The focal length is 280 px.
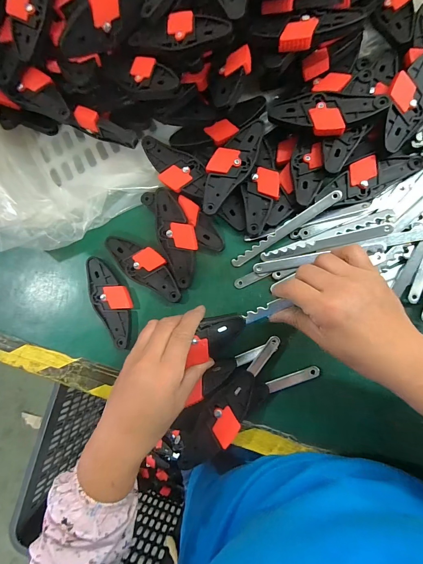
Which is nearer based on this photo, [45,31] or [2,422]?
[45,31]

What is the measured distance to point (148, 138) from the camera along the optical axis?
36.2cm

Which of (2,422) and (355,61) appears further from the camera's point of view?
(2,422)

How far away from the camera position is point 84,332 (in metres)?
0.38

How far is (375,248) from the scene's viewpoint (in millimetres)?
324

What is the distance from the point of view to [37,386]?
3.868 feet

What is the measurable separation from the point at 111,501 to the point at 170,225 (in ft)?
0.93

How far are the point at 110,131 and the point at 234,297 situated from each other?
0.871 feet

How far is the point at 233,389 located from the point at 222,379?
0.66 inches

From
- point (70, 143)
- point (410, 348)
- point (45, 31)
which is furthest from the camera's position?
point (70, 143)

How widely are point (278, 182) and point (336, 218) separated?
82 millimetres

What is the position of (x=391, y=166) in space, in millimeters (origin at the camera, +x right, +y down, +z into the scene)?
(211, -135, 330)

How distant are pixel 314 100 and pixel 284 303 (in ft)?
0.77

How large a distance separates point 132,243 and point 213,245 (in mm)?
110

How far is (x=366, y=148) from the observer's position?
341 mm

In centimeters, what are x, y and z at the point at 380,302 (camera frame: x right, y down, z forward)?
(13.8, 1.7, 23.1)

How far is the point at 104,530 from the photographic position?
231 mm

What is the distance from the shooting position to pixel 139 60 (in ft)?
1.06

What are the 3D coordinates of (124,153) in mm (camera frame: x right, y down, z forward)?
(-118, -174, 381)

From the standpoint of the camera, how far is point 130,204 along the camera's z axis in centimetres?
38.7

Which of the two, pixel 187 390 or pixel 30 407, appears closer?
pixel 187 390

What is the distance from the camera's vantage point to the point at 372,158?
1.091 feet

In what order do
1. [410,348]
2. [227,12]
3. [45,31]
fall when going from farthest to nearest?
[45,31], [227,12], [410,348]
